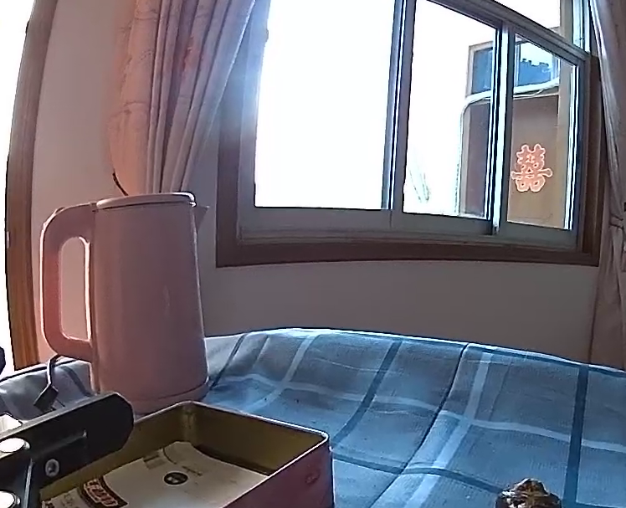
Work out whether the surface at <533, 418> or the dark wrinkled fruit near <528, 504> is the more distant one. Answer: the surface at <533, 418>
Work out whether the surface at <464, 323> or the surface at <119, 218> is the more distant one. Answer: the surface at <464, 323>
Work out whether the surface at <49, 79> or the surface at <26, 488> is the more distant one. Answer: the surface at <49, 79>
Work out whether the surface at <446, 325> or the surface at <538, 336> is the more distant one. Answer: the surface at <538, 336>
